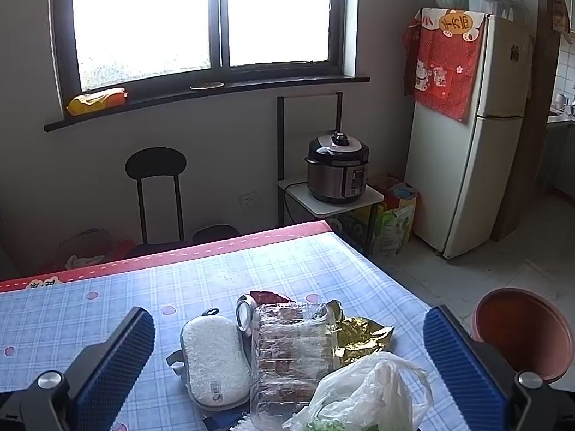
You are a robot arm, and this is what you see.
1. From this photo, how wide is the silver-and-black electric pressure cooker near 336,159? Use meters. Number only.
0.26
